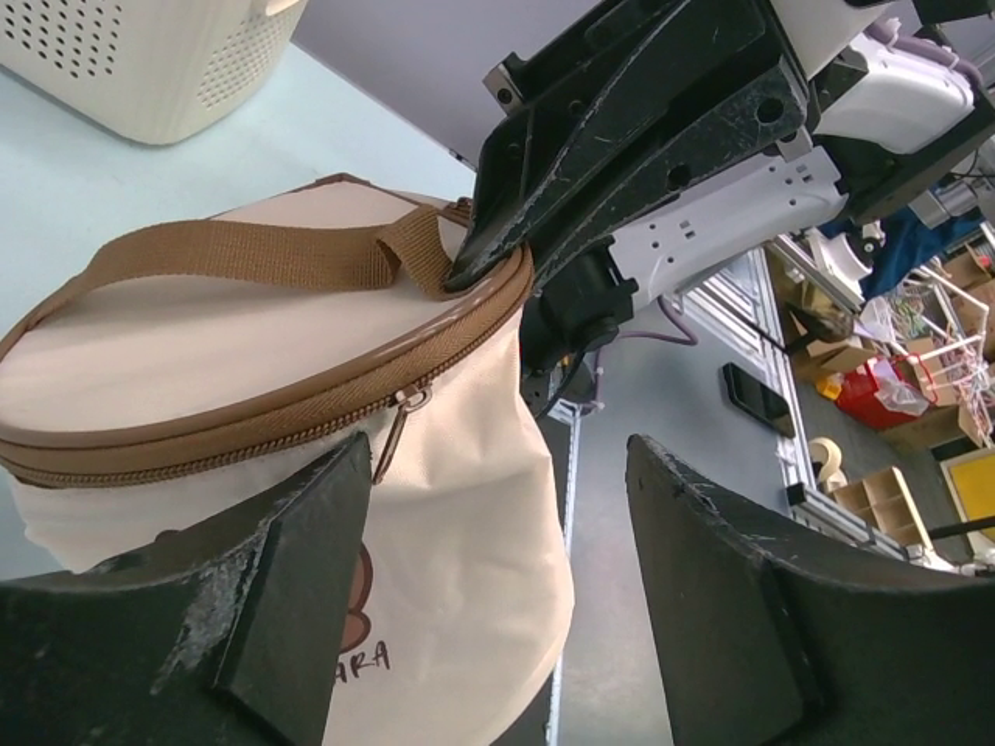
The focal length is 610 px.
Which way is the basket at (153, 69) from the fingertips, left or right, and how far? Tell me briefly.
For the basket at (153, 69): 9.5in to the left.
On which side, left or right, of the fingers is the bag at (209, 356)? Tell me briefly.
Confirmed: left.
Going 7in along the direction the fingers point: short of the basket at (153, 69) still?
Yes.
Work out how far the bag at (209, 356) is from the camera's viewpoint. Answer in a sentence.
The bag at (209, 356) sits about 6.7in away.
